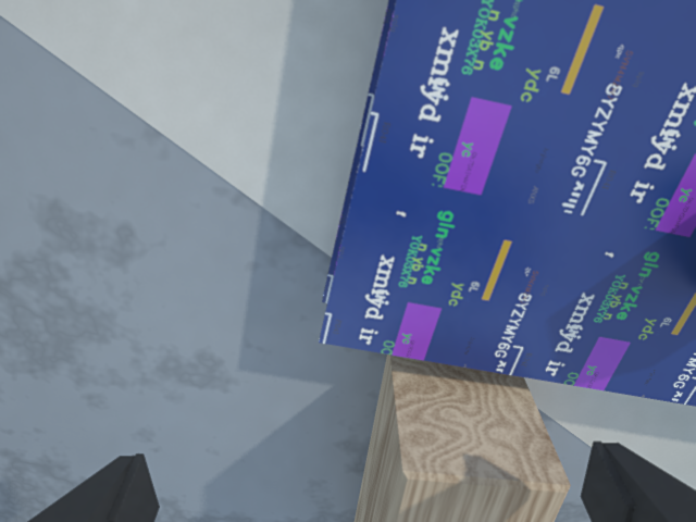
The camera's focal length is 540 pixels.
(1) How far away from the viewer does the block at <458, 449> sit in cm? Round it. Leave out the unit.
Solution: 14
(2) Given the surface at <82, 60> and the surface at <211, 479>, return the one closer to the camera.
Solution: surface at <82, 60>
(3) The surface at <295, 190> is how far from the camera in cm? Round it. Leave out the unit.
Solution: 15
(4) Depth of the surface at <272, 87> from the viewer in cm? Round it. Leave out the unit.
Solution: 14
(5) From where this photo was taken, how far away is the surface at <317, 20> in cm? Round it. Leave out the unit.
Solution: 13
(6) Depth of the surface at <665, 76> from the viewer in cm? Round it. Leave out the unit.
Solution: 11
